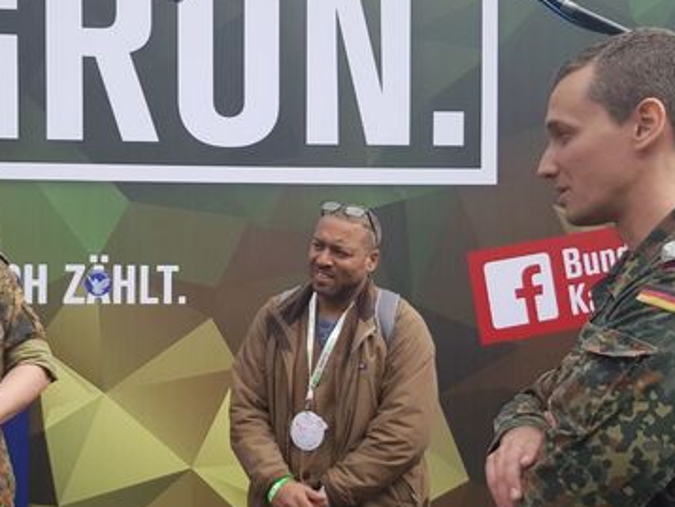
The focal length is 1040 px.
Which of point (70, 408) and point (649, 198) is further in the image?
point (70, 408)

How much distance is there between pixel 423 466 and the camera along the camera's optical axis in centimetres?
248

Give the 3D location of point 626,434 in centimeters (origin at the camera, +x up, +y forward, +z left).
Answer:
(-21, 123, -33)

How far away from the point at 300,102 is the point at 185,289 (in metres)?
0.53

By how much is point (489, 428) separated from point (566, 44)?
0.98 m

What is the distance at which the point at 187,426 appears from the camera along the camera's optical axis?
2486mm

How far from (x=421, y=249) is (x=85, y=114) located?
882mm

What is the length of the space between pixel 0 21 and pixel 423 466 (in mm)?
1436

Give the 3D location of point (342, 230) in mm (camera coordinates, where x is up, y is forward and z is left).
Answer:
(52, 2419, -10)

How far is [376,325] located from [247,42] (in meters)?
0.74

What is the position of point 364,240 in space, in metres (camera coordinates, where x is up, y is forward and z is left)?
(0.03, 2.44, -0.06)

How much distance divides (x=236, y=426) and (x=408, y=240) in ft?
2.09

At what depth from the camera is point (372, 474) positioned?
232 centimetres

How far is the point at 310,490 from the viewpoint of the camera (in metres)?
2.29

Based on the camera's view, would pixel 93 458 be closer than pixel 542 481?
No

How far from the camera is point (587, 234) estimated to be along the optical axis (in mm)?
2700

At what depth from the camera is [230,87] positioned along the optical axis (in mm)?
2499

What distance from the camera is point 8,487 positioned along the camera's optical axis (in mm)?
2177

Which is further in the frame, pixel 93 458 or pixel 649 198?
pixel 93 458

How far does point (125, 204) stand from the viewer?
96.6 inches

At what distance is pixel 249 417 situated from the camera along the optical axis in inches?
94.3
